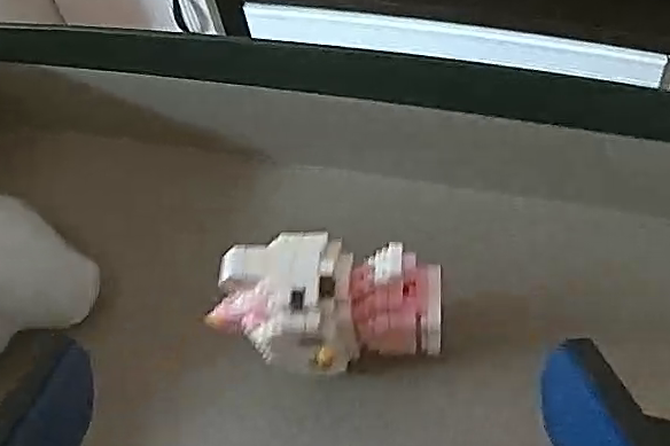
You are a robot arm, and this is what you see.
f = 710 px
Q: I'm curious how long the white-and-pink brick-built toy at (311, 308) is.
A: Around 5.2 cm
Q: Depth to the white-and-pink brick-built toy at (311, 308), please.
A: Around 15.7 cm
